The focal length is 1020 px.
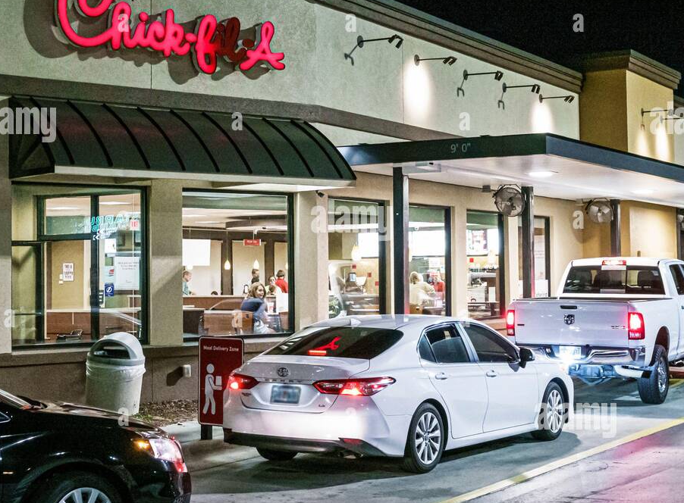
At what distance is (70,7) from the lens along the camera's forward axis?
13895mm

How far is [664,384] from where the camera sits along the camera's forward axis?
47.7 feet

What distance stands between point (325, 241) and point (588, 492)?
8874 mm

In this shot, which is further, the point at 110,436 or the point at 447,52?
the point at 447,52

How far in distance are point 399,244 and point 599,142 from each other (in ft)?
37.6

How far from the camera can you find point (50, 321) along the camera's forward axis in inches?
560

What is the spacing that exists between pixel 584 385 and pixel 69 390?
858cm

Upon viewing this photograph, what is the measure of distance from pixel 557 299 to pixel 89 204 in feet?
22.4

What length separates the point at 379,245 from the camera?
19.0 metres

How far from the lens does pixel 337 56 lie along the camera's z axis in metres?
17.4

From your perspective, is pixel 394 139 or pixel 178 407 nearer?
pixel 178 407

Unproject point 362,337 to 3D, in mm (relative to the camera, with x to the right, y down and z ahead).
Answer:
(201, 861, 10198)

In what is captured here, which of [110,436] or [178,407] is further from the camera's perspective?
[178,407]

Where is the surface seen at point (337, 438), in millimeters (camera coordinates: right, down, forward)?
(-45, 1691, 9220)

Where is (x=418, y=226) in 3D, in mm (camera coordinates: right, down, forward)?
(1545, -495, 20457)

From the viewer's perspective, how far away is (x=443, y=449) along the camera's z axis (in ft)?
33.0

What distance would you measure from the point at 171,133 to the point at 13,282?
296 cm

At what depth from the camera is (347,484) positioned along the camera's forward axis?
945 centimetres

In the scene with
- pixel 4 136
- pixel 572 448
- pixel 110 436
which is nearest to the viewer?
pixel 110 436

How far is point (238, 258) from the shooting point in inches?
642

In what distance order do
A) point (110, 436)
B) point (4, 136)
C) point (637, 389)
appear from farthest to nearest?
point (637, 389) > point (4, 136) > point (110, 436)

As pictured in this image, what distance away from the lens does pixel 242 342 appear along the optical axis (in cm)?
1158

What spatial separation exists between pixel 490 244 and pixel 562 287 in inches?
255
